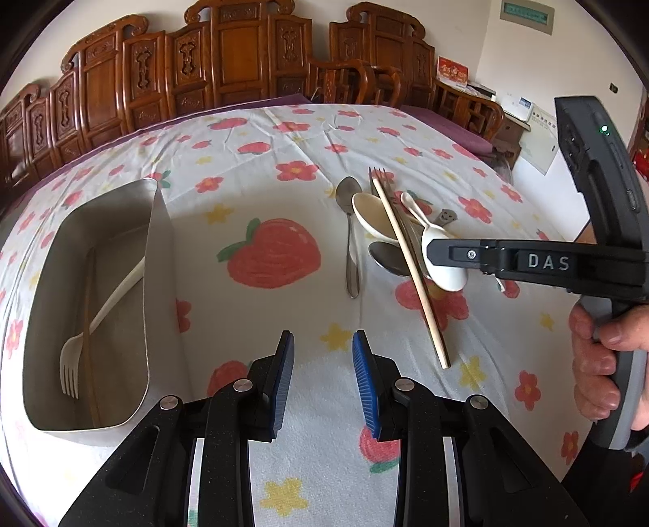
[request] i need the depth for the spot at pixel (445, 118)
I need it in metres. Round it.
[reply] It's roughly 1.04 m from the lens.
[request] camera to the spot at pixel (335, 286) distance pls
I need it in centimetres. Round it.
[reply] Its depth is about 19 cm.
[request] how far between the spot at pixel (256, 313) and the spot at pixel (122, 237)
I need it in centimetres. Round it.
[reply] It's about 18 cm.
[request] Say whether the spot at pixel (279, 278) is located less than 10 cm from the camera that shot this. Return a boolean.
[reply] False
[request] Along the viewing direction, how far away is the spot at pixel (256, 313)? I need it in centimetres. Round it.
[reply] It's about 17 cm away.
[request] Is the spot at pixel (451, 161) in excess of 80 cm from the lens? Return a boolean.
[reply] False
